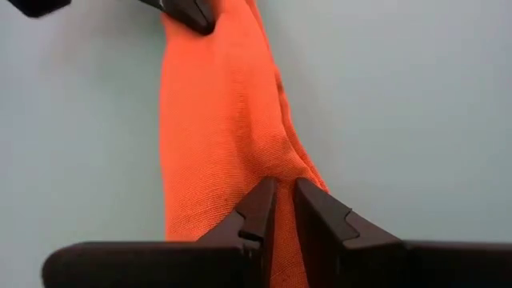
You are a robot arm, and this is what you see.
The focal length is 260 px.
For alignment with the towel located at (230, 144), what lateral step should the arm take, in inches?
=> 0.9 inches left
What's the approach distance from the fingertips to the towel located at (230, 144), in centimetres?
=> around 1.2 centimetres
